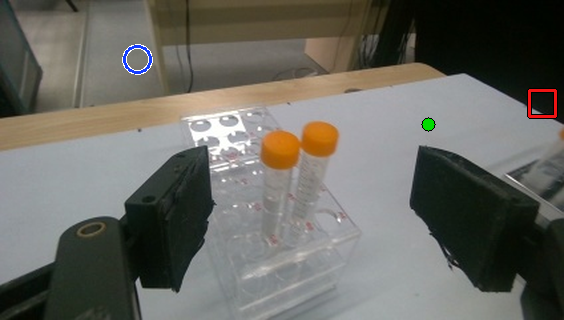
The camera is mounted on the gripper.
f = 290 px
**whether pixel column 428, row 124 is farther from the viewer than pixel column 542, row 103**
Nope

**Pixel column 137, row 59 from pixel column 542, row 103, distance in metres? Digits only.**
2.19

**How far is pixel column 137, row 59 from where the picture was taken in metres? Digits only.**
2.00

